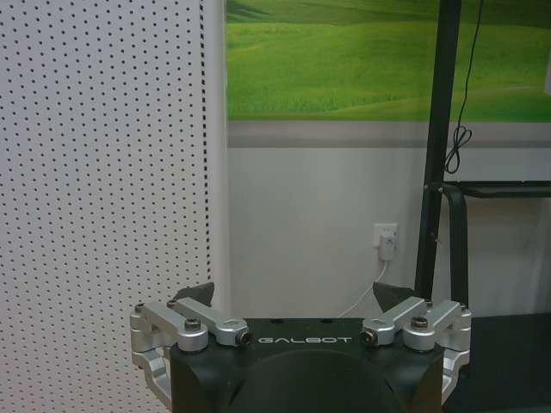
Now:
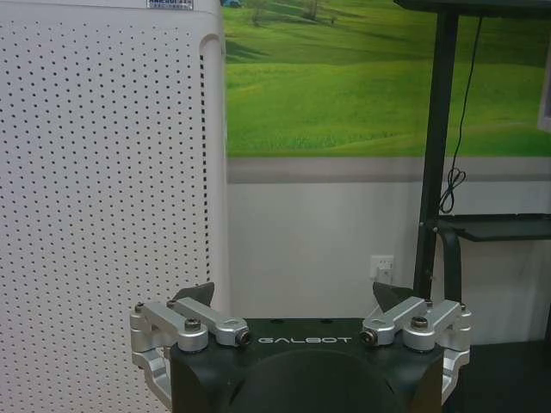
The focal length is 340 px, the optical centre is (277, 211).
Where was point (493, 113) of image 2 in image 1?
[499, 76]
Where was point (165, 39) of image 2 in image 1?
out of view
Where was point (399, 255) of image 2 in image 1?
[403, 224]
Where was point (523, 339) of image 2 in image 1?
[529, 311]
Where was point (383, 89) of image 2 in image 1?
[386, 50]
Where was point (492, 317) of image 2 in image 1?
[497, 289]
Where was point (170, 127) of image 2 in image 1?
[168, 52]
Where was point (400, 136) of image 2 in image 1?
[404, 100]
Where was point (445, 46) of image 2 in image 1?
[451, 0]
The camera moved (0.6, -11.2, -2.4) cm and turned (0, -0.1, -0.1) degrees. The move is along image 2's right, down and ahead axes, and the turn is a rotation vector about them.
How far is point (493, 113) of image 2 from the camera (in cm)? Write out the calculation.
Match in image 1: (499, 76)
Lens distortion: small
Corrected for the turn = (499, 76) rotated by (0, 0.1, 0.1) degrees = (500, 76)
Parallax in y = 76 - 113 = -37 px
Pixels from centre = 76 - 211 = -135 px
Depth = (focal length × move down - pixels from centre × move ahead) / parallax = (340 × (-11.2) - (-135) × (-2.4)) / (-37) = (-3808 - 324) / (-37) = -4132 / (-37) = 111.7 cm
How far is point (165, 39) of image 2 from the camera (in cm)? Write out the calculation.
Match in image 1: out of view, so can't triangulate
Depth by eye ≈ 52.1 cm
